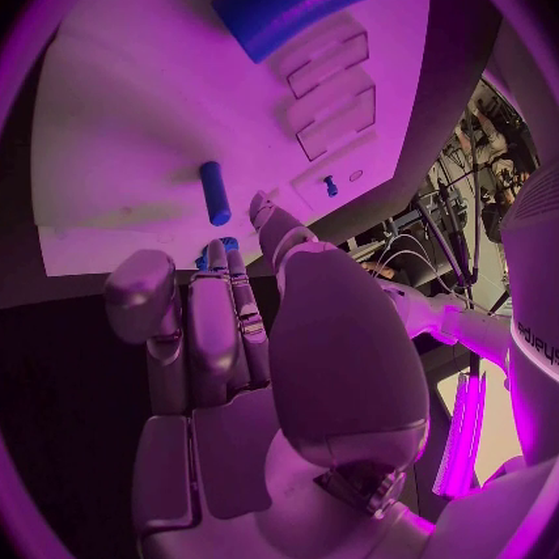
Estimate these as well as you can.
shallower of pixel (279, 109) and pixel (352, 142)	Pixel (279, 109)
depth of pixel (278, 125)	4.8 inches
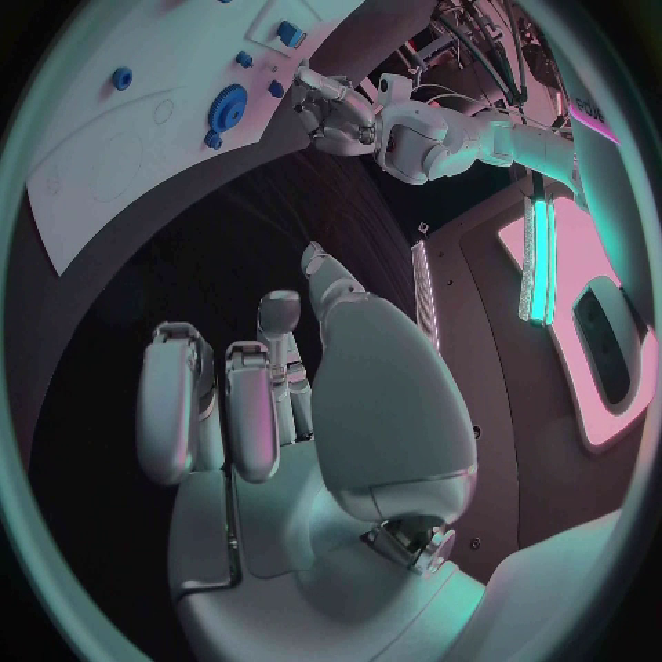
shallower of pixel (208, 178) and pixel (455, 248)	Pixel (208, 178)
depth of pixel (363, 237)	63.6 inches
